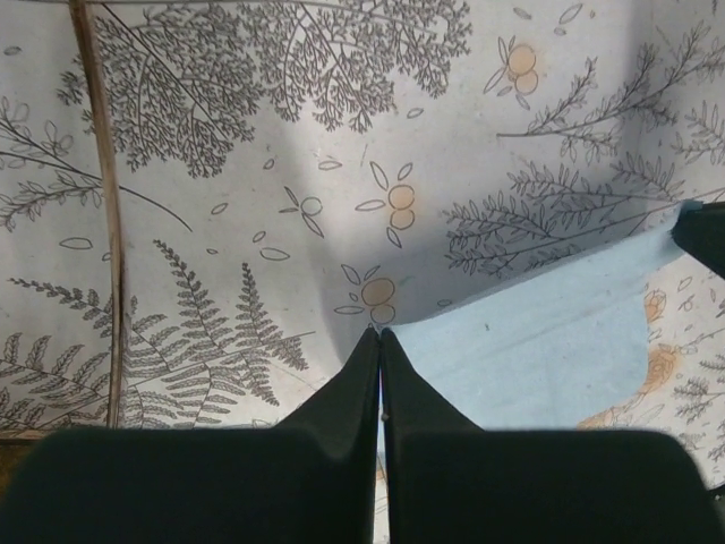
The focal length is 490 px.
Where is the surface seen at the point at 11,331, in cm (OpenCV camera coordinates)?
(-11.1, 1.9, 15.9)

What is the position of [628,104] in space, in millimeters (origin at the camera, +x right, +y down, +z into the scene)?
(100, -63, 177)

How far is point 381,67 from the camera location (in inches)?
6.01

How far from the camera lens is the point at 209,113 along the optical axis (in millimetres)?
147

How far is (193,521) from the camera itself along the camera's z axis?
3.0 cm

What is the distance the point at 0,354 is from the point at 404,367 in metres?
0.136

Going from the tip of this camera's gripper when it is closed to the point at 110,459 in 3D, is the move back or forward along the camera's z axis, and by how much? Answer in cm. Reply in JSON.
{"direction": "back", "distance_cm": 11.6}

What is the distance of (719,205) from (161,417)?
21.2 centimetres

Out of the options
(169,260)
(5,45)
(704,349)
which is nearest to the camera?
(5,45)

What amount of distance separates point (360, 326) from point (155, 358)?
0.074 m

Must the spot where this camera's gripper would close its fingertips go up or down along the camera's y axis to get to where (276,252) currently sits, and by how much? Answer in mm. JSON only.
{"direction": "up", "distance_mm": 27}

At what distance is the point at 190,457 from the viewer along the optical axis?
0.108 ft

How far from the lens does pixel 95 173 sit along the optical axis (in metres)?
0.147

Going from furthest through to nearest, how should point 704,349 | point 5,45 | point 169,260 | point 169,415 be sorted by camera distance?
point 704,349
point 169,415
point 169,260
point 5,45

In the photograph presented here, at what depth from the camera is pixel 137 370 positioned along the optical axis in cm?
17.4

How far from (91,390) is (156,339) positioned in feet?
0.098

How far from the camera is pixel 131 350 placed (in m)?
0.171

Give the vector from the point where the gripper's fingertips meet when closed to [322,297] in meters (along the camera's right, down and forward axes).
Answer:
(-0.020, -0.011, 0.030)

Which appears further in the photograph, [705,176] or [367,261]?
[705,176]

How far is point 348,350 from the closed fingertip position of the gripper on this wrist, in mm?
45

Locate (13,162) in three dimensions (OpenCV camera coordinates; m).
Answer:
(-0.098, -0.031, 0.141)

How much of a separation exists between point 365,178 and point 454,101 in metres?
0.039

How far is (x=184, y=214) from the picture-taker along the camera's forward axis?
157mm

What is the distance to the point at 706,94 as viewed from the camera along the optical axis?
7.18 inches

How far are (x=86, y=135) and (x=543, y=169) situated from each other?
0.151 meters

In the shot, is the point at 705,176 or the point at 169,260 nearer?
the point at 169,260

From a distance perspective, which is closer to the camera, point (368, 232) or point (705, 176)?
point (368, 232)
